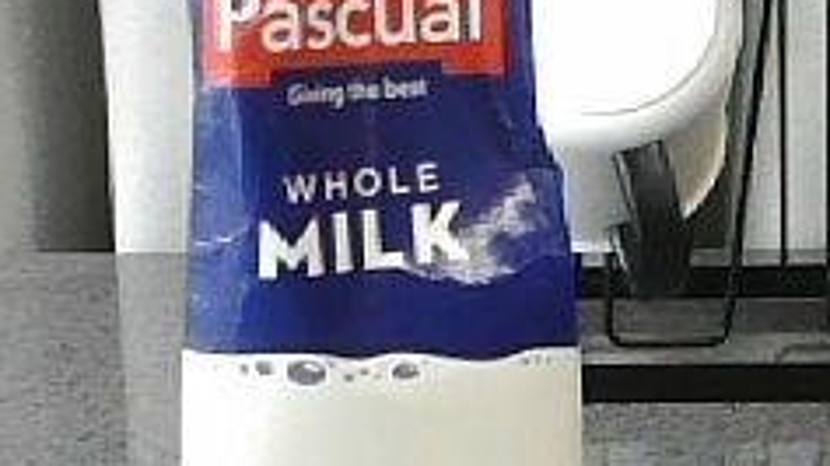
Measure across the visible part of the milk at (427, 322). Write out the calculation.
Actual size ≈ 6.4 cm
Edge pixels: (187, 322), (576, 322)
Size in the image = 576 - 187 = 389 px
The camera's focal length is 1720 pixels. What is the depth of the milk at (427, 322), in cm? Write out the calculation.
Depth = focal length × actual size / size in the image = 1720 × 6.4 / 389 = 28.3 cm
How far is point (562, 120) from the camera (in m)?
0.502
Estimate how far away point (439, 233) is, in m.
0.282
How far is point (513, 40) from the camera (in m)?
0.282
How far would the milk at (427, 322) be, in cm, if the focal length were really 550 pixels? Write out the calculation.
Depth = focal length × actual size / size in the image = 550 × 6.4 / 389 = 9.0 cm
